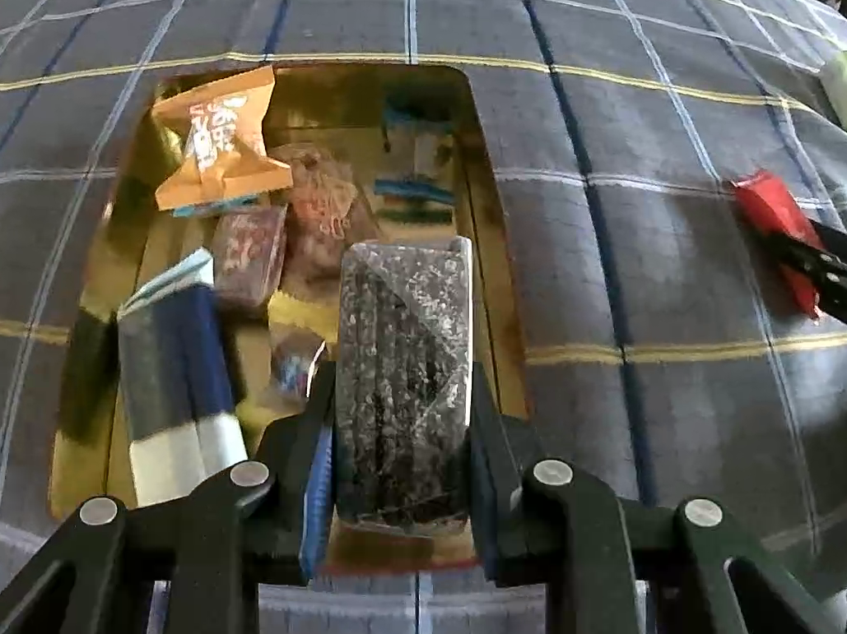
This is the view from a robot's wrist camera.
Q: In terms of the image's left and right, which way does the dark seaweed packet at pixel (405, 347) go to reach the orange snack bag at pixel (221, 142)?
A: left
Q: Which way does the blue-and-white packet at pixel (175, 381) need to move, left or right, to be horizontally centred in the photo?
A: right
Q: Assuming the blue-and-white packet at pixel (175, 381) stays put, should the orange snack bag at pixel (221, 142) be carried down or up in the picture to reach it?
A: down
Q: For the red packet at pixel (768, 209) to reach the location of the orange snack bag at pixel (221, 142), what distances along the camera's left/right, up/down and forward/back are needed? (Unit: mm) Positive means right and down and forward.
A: (-311, -25, -34)
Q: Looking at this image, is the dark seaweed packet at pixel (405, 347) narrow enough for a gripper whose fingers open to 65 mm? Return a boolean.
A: true
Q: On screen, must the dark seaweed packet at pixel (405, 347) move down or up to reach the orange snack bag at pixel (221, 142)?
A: up
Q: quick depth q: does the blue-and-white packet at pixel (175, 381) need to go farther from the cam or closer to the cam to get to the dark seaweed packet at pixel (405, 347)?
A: closer
